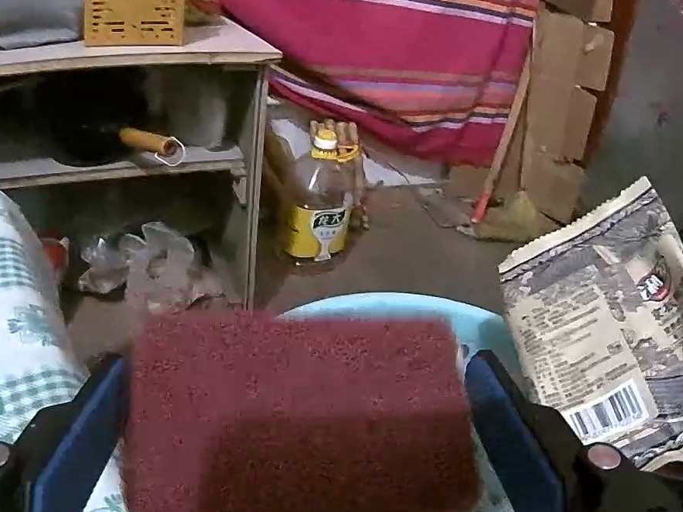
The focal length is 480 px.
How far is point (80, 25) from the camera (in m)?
0.642
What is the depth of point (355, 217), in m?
1.346
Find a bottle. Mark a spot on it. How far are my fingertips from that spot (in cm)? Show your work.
Where the fingertips would meet: at (295, 358), depth ≈ 13.1 cm
Bottle: at (316, 227), depth ≈ 108.2 cm
Ahead = object depth − fingertip depth = 108.2 − 13.1 = 95.1 cm
Right of the fingertips ≈ 4.4 cm
Down from the fingertips ≈ -4.9 cm
Straight-line distance = √(ahead² + right² + down²) = √(95.1² + 4.4² + (-4.9)²) = 95.3 cm
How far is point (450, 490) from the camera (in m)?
0.094
